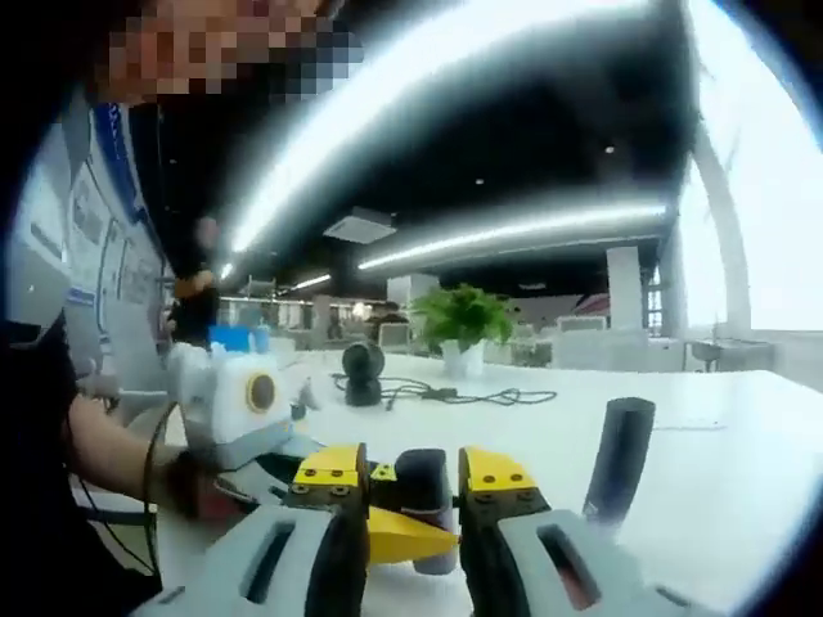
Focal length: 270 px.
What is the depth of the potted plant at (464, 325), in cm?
88.9
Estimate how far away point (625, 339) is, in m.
1.174
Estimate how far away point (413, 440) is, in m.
0.379
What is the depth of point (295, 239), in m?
4.080
